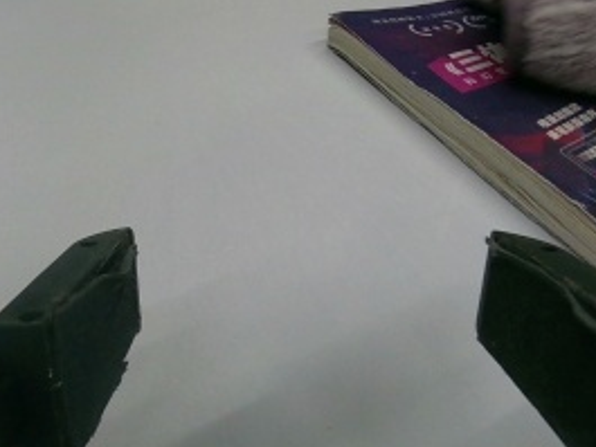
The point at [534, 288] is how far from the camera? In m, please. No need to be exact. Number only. 0.08
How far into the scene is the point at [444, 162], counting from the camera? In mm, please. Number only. 189
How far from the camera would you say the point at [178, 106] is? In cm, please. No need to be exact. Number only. 22
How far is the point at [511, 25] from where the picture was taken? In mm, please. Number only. 202
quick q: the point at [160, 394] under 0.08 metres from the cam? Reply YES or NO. NO
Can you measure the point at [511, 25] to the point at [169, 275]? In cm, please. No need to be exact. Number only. 17
